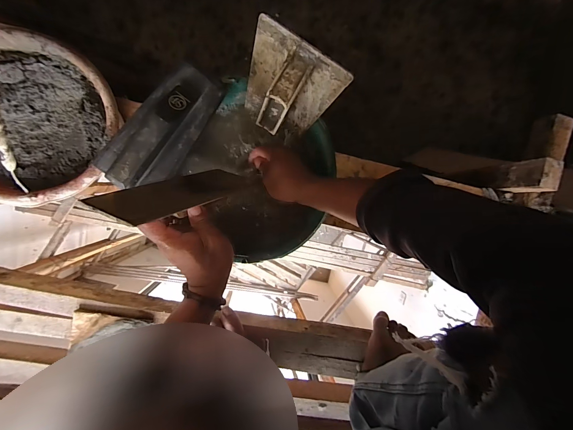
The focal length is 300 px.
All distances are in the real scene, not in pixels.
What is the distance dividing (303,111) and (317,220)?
0.531ft

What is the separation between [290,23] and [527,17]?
4.169 feet

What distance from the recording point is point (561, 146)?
2.007ft

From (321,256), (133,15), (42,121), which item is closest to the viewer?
(42,121)

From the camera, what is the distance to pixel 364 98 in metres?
1.538

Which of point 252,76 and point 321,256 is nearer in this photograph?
point 252,76

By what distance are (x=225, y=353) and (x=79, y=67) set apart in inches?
17.42

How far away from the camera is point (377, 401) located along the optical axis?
0.394 m

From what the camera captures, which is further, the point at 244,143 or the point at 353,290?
the point at 353,290

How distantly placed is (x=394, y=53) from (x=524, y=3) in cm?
75.1

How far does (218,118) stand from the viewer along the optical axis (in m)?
0.471

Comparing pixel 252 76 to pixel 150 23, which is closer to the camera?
pixel 252 76

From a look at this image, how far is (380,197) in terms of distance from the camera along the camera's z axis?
32.0 cm

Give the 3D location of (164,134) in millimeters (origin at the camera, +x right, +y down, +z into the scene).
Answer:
(-152, -100, 374)

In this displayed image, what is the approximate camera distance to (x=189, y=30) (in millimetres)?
1498

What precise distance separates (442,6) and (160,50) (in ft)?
4.717

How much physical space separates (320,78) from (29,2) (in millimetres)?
1732

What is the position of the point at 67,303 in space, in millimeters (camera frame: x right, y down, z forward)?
(-381, 154, 522)

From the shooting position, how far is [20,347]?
60.7 centimetres

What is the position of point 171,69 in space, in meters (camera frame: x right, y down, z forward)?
(-0.572, -0.725, 1.497)

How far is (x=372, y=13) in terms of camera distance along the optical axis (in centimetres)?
148.6

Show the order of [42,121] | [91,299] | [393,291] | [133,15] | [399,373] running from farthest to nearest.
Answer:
[393,291] → [133,15] → [91,299] → [42,121] → [399,373]

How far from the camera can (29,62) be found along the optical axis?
0.431 meters
